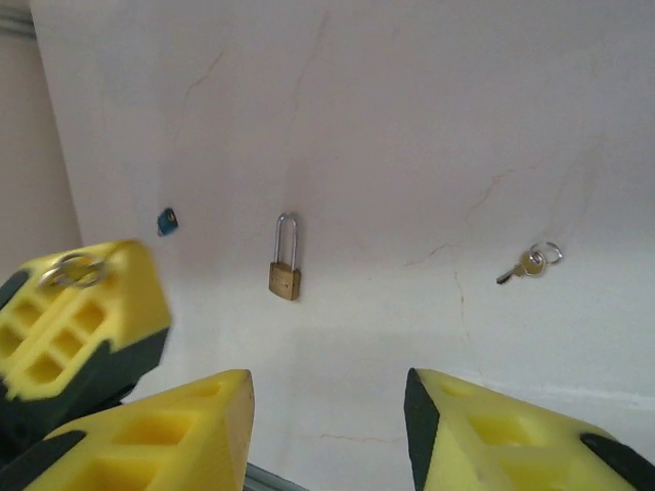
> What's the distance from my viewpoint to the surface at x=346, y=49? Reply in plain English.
Looking through the camera, the surface at x=346, y=49 is about 27.5cm away.
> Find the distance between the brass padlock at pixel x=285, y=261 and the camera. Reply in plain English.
The distance from the camera to the brass padlock at pixel x=285, y=261 comes out to 35.4cm.
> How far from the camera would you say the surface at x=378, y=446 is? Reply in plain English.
The surface at x=378, y=446 has a depth from the camera of 32.0cm.
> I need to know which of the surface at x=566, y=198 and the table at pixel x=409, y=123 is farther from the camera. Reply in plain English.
Seen from the camera, of the surface at x=566, y=198 and the table at pixel x=409, y=123 the further one is the table at pixel x=409, y=123.
